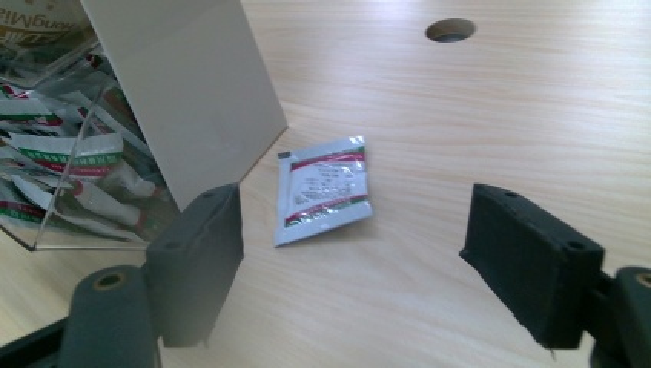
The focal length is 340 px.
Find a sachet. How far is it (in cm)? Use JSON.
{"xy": [323, 189], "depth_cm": 23.5}
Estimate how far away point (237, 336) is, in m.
0.194
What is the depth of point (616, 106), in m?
0.232
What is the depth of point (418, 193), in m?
0.225
